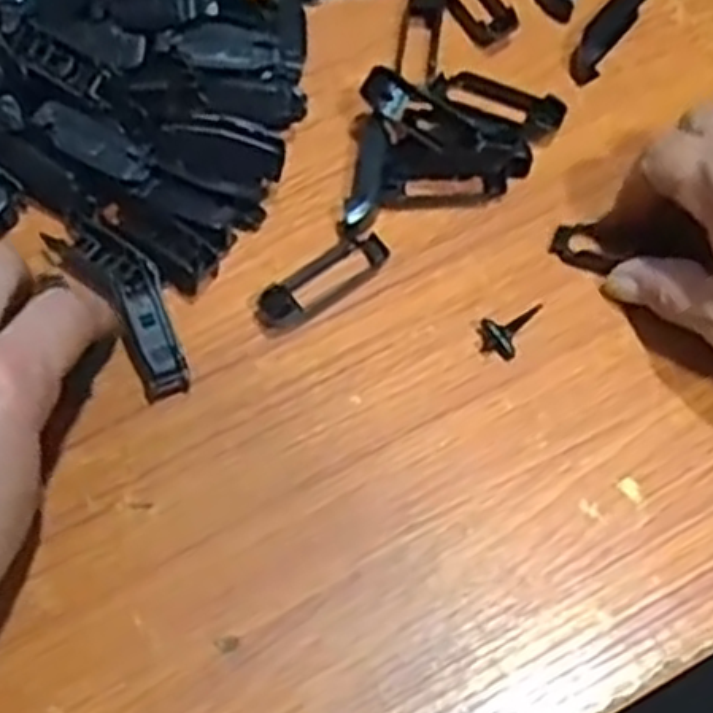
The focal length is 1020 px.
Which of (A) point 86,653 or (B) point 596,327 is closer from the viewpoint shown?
(A) point 86,653

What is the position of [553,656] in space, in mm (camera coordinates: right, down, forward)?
(69, 105, 350)

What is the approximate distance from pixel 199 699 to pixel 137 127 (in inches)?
8.72

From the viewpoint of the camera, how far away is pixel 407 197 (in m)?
0.429

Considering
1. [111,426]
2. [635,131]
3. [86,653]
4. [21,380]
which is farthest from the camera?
[635,131]

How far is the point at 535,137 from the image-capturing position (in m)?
0.435

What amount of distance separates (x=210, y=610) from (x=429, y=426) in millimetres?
107

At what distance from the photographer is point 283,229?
16.64 inches

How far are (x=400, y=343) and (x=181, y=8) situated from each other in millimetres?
157

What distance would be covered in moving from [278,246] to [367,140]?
5.9 centimetres

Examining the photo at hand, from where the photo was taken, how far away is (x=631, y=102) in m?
0.445

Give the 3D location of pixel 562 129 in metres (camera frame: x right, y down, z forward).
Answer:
(0.087, -0.095, 0.442)

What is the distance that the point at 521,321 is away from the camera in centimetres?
40.7

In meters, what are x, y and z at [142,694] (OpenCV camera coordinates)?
(-0.074, 0.117, 0.345)

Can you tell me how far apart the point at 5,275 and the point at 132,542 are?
0.104 metres

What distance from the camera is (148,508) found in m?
0.375

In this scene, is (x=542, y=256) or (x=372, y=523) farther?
(x=542, y=256)

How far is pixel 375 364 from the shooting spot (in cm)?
39.8

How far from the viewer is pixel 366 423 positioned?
38.8 cm

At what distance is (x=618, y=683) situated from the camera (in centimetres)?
34.7

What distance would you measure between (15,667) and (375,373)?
0.555 feet

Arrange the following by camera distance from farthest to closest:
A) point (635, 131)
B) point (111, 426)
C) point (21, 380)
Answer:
point (635, 131) > point (111, 426) > point (21, 380)

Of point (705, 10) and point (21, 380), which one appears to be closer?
point (21, 380)
